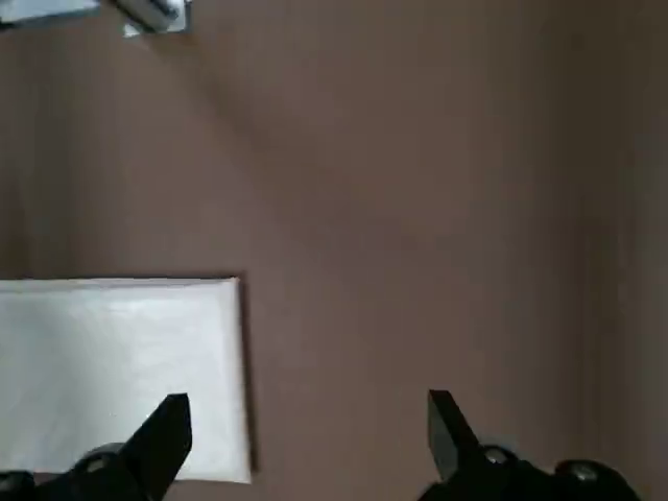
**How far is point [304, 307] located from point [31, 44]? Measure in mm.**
469

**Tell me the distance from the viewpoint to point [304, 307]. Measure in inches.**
18.5

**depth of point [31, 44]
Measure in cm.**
49.9

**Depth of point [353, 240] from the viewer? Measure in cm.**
45.6

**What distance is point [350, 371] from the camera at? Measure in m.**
0.466

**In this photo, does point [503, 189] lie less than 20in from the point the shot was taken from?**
yep

